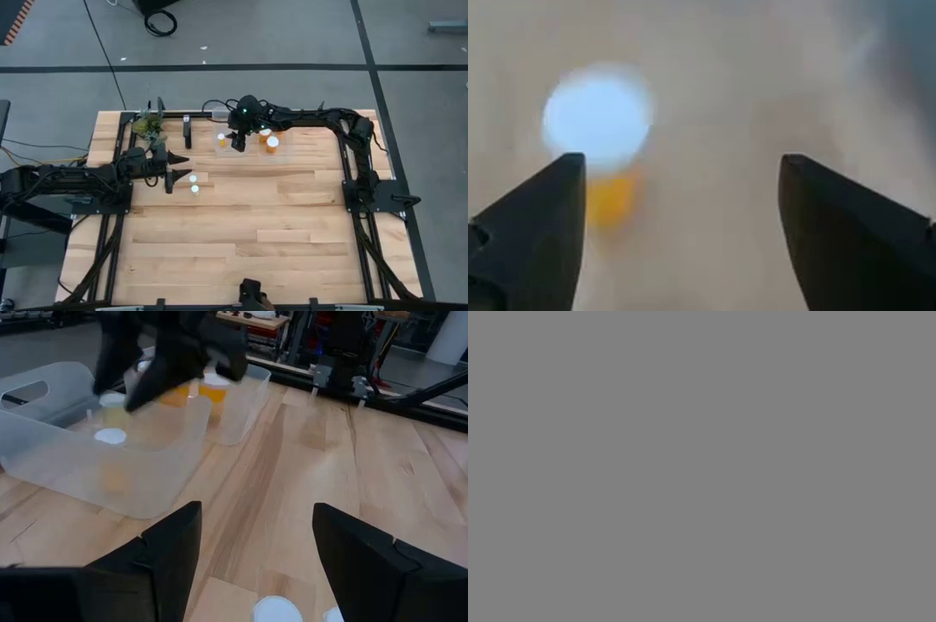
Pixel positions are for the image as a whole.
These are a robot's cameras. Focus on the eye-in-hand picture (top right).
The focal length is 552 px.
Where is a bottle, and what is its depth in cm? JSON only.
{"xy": [594, 136], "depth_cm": 12.9}
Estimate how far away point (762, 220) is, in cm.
18.8
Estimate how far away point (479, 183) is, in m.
0.190
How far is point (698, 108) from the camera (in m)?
0.206
